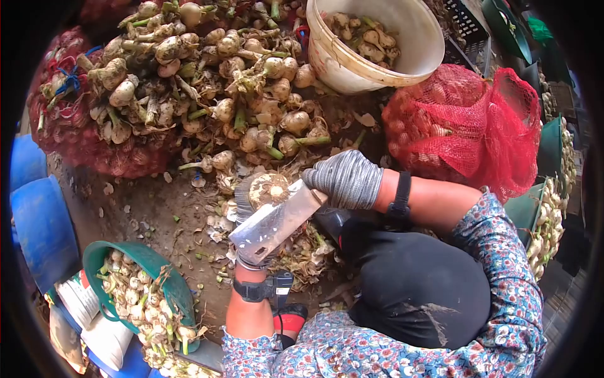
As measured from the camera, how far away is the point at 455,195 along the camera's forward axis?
229mm

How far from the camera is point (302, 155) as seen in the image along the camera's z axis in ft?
1.560

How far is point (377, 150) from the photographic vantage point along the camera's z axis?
51.1 cm

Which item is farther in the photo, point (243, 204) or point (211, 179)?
point (211, 179)

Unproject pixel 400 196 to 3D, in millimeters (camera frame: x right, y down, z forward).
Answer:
(146, 5, 265)

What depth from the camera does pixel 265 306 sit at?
0.290 metres

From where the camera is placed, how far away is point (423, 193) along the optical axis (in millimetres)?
252

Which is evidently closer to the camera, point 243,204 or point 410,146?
point 243,204

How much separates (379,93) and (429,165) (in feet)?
0.865

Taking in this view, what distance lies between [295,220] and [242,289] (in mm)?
142

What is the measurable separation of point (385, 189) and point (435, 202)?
0.273 ft

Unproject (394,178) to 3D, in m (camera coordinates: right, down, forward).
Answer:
(0.144, -0.022, 0.280)

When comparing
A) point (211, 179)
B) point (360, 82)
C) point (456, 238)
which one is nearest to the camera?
point (456, 238)

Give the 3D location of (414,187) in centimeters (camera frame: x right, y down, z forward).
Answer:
(17.0, -0.8, 26.1)

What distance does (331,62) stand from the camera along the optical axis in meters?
0.290

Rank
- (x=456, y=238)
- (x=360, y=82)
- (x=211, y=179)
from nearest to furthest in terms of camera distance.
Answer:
(x=456, y=238)
(x=360, y=82)
(x=211, y=179)

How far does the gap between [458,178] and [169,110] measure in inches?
24.09

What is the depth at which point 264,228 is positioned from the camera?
24.9 centimetres

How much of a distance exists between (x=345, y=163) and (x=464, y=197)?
20.2 centimetres

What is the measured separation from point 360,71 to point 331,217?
351 mm

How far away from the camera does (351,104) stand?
468 mm

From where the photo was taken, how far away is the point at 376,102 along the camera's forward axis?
47.1 cm
